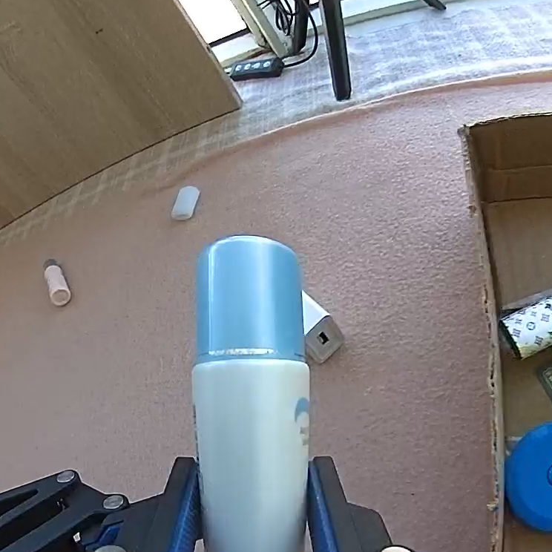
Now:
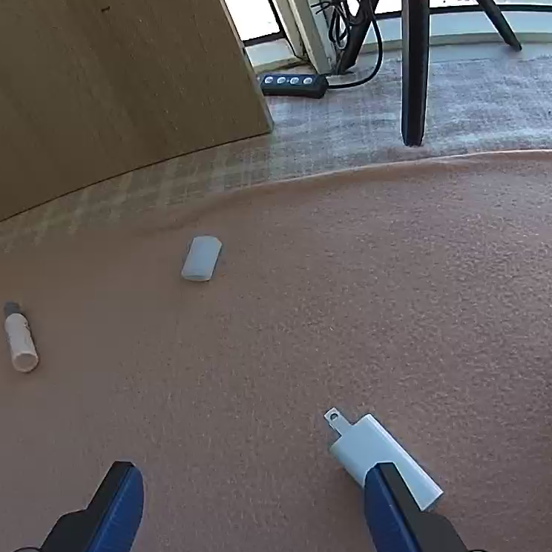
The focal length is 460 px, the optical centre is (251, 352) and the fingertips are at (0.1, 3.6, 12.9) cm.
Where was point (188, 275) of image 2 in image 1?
[176, 216]
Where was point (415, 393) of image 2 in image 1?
[329, 267]
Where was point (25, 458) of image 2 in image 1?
[60, 366]
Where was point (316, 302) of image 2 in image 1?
[263, 219]
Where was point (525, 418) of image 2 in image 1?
[414, 273]
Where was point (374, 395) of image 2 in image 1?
[299, 272]
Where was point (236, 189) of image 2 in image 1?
[213, 152]
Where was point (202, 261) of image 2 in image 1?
[185, 204]
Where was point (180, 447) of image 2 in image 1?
[169, 331]
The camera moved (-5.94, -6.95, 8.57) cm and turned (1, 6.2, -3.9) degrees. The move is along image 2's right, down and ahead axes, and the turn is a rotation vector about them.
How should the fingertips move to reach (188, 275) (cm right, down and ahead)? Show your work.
Match in image 1: (176, 216)
Lens distortion: too large to triangulate
Depth ~ 29.7 cm
Right of the camera = (x - centre x) * depth / focal length = (188 - 251) * 29.7 / 460 = -4.1 cm
Down from the camera = (y - centre y) * depth / focal length = (275 - 352) * 29.7 / 460 = -5.0 cm
From the fingertips = (right, down, depth) - fingertips = (-4.1, -5.0, 29.7) - (0.1, 3.6, 12.9) = (-4.2, -8.6, 16.8) cm
Is that point where the fingertips would close? no
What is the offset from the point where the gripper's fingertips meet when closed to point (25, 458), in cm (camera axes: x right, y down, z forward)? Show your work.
Match in image 1: (60, 366)
Lens distortion: too large to triangulate
Depth ~ 28.9 cm
Right of the camera ~ -15.9 cm
Down from the camera ~ 7.5 cm
From the fingertips = (right, down, depth) - fingertips = (-15.9, 7.5, 28.9) - (0.1, 3.6, 12.9) = (-16.0, 3.9, 16.0) cm
Is that point where the fingertips would close? no
